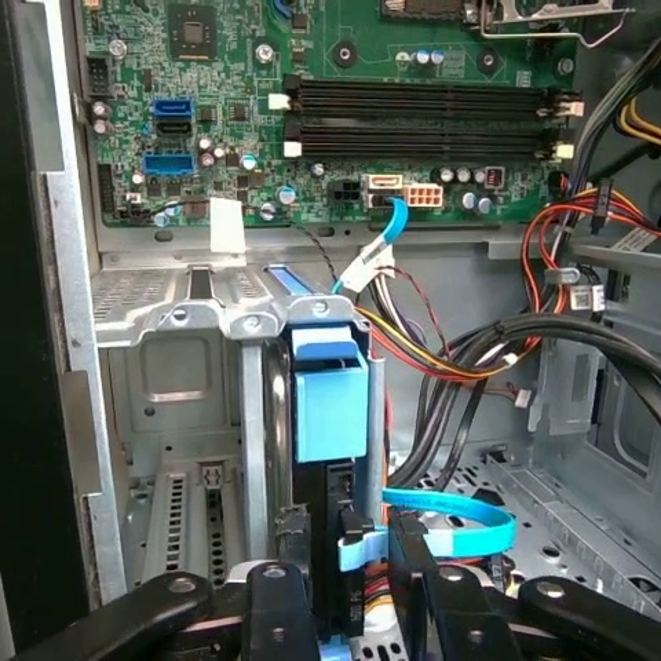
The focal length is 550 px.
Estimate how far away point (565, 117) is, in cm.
28.2
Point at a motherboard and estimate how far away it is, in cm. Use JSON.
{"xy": [309, 110], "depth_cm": 26.2}
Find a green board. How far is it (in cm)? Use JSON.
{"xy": [232, 83], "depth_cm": 25.9}
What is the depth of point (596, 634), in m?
0.093
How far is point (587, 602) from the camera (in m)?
0.100
